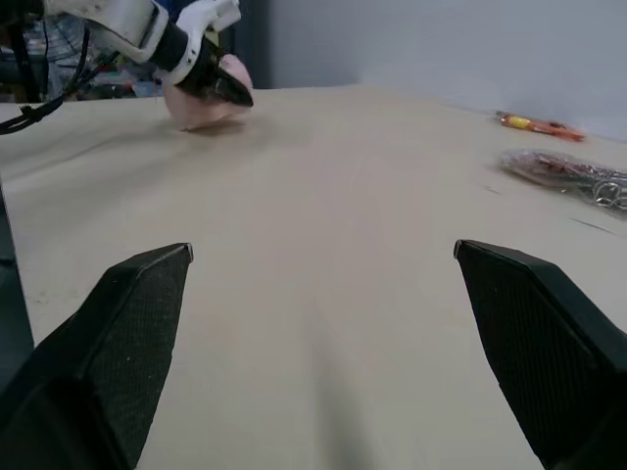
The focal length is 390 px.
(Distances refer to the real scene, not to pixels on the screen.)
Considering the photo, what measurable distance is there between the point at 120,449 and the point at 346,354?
0.139 metres

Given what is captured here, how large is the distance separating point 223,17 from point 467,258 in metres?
0.448

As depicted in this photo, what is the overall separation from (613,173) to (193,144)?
45.6 cm

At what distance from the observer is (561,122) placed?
2.201ft

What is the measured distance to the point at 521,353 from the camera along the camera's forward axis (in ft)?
0.234

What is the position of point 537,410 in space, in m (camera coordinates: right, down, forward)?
(0.041, 0.032, 0.067)

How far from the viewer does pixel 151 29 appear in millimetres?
367

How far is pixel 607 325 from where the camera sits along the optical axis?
0.197 ft

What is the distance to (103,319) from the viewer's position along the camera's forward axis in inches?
2.40

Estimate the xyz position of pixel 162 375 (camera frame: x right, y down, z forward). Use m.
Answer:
(-0.030, 0.030, 0.078)

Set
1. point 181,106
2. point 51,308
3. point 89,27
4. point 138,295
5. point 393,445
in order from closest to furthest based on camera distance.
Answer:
1. point 138,295
2. point 393,445
3. point 51,308
4. point 89,27
5. point 181,106

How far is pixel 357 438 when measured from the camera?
0.493 ft

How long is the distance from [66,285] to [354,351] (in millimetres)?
176

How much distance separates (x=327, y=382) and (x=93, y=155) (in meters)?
0.388

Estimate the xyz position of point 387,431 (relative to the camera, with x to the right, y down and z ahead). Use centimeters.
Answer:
(3.2, 8.0, 15.3)

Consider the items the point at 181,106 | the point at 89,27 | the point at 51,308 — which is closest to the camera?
the point at 51,308

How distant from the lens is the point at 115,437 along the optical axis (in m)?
0.059

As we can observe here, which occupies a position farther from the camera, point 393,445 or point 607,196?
point 607,196

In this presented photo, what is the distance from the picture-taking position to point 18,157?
40.7cm

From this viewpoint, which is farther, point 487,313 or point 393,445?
point 393,445

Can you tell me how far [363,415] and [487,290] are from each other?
0.099 m

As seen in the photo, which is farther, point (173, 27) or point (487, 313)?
point (173, 27)

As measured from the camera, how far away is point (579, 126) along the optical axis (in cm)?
65.2
